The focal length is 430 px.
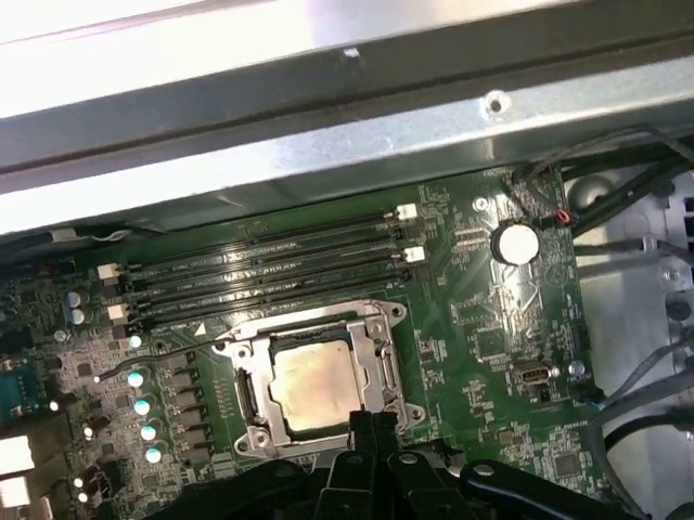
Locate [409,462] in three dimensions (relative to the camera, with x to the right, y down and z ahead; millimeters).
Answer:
(17, 51, 111)

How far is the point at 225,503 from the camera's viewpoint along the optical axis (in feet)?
0.311

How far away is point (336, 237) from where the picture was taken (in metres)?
0.219

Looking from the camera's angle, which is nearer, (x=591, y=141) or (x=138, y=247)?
(x=591, y=141)

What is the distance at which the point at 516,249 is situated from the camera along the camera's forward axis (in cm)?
21.6

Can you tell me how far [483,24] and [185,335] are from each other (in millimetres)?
203

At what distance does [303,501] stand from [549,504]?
56 millimetres

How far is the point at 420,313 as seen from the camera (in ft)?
0.734

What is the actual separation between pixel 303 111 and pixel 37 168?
0.046 metres

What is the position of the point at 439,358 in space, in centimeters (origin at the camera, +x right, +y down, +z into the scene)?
(5.0, 4.9, 22.5)

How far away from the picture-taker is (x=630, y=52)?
0.231 ft

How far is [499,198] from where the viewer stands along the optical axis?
22.0 centimetres

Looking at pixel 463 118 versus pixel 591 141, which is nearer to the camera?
pixel 463 118

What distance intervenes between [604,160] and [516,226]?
6.8 centimetres

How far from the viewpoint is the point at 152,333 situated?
0.738 ft

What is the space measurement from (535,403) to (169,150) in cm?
22.3

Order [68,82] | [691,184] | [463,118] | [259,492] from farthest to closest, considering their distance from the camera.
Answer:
[68,82], [691,184], [259,492], [463,118]

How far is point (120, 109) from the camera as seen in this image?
70 millimetres

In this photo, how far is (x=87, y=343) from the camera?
0.226 metres

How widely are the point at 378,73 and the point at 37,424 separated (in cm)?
23.9

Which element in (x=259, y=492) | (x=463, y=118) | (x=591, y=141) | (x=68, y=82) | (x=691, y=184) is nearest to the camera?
(x=463, y=118)

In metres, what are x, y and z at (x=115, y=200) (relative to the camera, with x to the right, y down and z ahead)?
(-0.039, -0.011, 0.073)

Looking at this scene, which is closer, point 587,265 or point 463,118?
point 463,118
